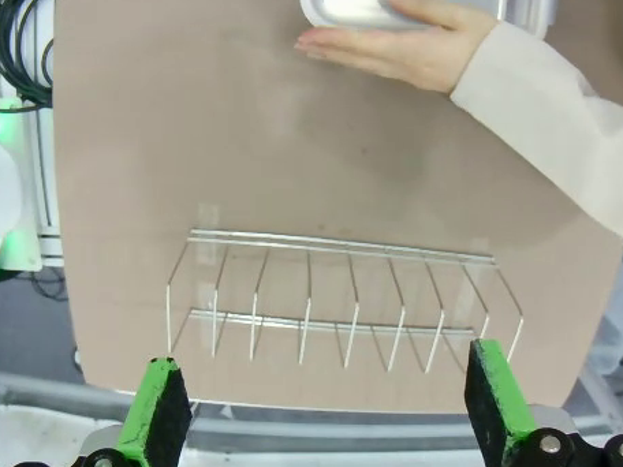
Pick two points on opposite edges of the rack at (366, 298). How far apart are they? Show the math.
True size ≈ 37.9 cm
Opposite edges: (167, 290), (522, 318)
Size in pixels = √((522 - 167)² + (318 - 290)²) = 356 px
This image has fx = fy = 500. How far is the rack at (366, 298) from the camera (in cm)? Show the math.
Distance from the camera = focal length · true size / size in pixels = 500 · 37.9 / 356 = 53.2 cm
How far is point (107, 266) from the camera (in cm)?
46.8
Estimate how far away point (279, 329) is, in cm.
50.8
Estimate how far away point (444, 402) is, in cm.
56.1
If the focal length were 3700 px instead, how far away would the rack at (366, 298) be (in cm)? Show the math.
Distance from the camera = focal length · true size / size in pixels = 3700 · 37.9 / 356 = 393.9 cm
